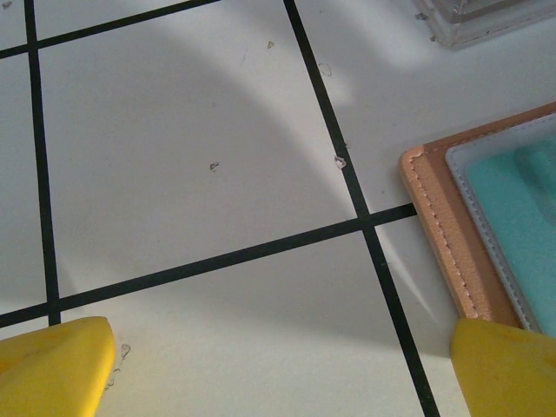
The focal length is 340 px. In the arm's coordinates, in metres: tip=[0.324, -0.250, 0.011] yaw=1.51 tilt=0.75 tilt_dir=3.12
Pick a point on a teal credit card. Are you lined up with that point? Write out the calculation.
Teal credit card: at (512, 182)
Where the gripper would land, going straight down: (281, 334)
Offset right in the image ≈ 0.068 m
Offset up in the image ≈ 0.042 m
Image right, in the arm's axes = (cos(yaw), sin(yaw)) = (cos(1.51), sin(1.51)) = (0.061, 0.998)
Image up, in the arm's axes = (-sin(yaw), cos(yaw)) = (-0.998, 0.061)
Move = offset right × image right + offset up × image up = 0.068 × (0.061, 0.998) + 0.042 × (-0.998, 0.061) = (-0.038, 0.070) m
Goal = tip + move = (0.324, -0.250) + (-0.038, 0.070) = (0.286, -0.180) m
Distance to move = √((-0.038)² + 0.070²) = 0.080 m
Lined up (within 0.02 m)? 0.080 ≥ 0.02, so no
